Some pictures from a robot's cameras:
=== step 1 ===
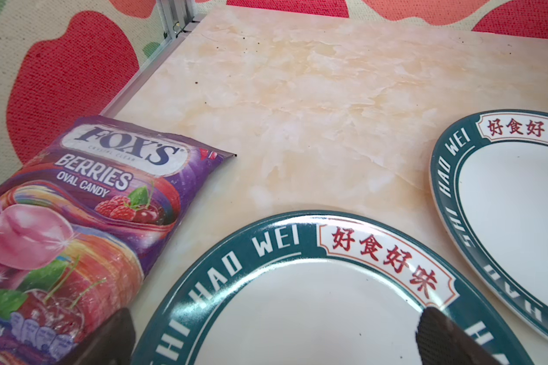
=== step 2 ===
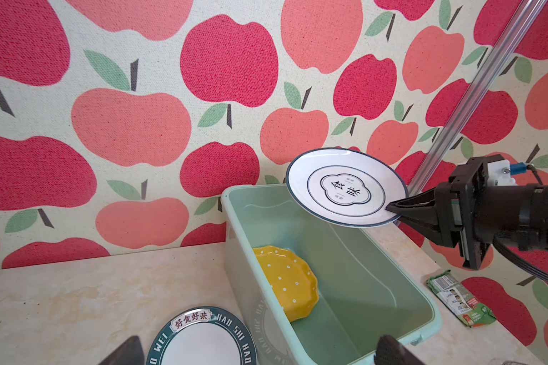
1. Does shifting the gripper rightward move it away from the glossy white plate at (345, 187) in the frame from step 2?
Nope
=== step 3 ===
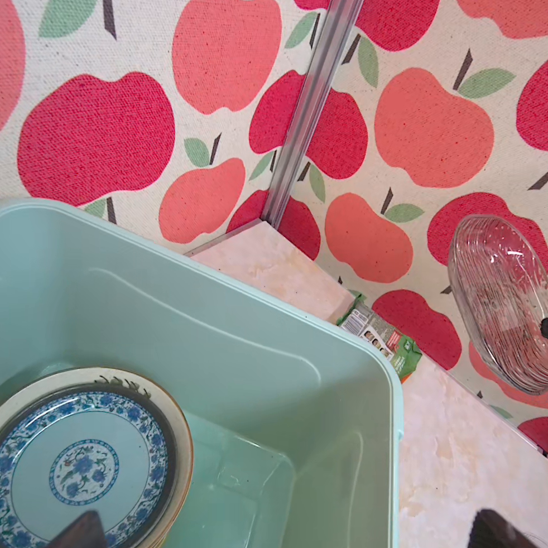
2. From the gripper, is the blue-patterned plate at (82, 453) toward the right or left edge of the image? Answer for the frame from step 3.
Left
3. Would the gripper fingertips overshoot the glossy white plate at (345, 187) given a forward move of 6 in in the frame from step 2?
Nope
